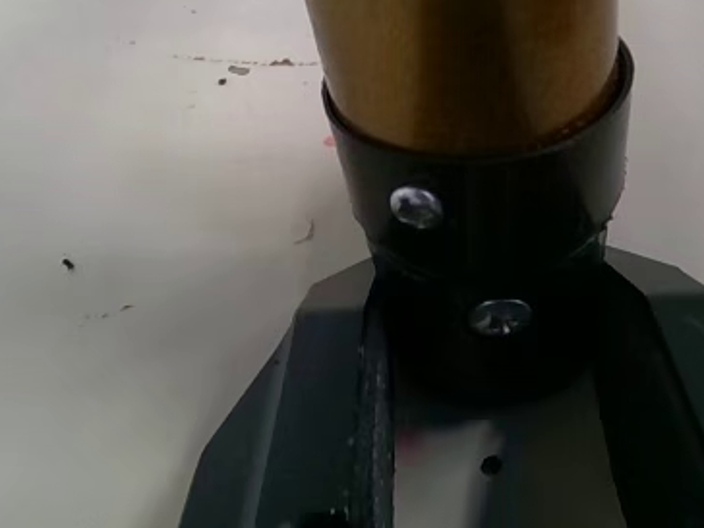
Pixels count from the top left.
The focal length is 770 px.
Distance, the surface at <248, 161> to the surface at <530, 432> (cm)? 6.1cm
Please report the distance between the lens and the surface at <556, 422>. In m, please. 0.094m
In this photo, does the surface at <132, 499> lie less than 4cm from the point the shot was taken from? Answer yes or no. no
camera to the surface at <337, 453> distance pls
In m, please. 0.063m
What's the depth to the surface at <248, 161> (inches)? 4.8in
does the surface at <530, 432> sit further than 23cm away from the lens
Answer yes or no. no
